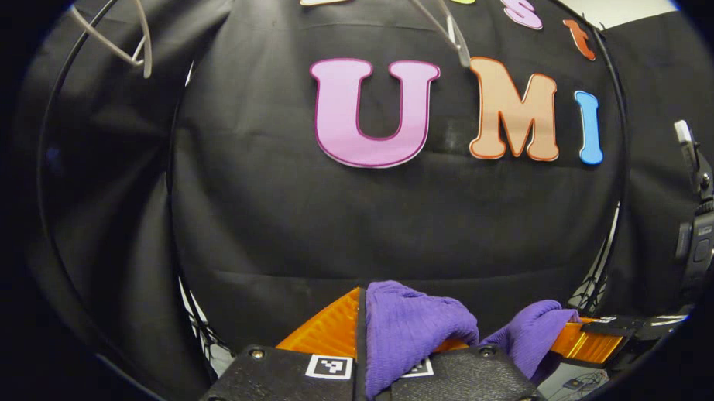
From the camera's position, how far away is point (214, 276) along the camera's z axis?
1.584 ft

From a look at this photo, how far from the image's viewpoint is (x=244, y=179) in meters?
0.492

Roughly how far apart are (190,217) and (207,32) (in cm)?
52.6

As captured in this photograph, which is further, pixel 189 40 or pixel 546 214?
pixel 546 214

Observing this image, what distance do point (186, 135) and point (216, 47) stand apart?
0.891 feet

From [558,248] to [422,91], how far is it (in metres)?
0.589

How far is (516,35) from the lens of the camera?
478mm

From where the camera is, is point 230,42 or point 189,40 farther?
point 230,42

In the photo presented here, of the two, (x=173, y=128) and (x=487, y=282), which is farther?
(x=487, y=282)

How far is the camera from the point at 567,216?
1.633 feet

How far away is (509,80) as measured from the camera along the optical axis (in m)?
0.471

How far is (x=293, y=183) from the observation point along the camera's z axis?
1.676 feet

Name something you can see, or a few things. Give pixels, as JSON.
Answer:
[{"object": "stand", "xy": [700, 226]}, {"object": "black clothes rail", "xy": [58, 82]}, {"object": "purple ribbed garment", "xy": [410, 334]}]

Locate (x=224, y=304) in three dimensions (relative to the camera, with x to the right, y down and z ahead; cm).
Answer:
(-32.5, 29.7, 49.5)

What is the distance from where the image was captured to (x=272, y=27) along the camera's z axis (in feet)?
1.570

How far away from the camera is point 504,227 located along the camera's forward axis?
1.768 feet

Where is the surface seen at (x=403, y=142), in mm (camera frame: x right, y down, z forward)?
(101, -143, 522)

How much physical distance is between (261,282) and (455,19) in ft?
3.004
